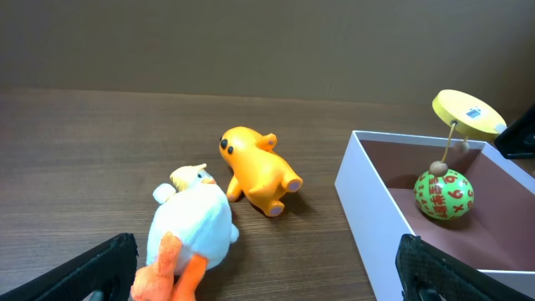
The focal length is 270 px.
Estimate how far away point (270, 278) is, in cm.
26.4
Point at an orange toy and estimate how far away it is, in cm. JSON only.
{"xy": [264, 178], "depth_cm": 30.6}
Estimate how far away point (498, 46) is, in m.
0.64
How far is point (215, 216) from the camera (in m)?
0.24
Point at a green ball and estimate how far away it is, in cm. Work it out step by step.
Position in the image: (445, 192)
Endpoints: (442, 176), (446, 219)
Apparent span = √((446 − 442)² + (219 − 176)²) = 43 px
Actual span ≈ 5.2 cm
Depth = focal length × actual span / apparent span = 270 × 5.2 / 43 = 32.7 cm
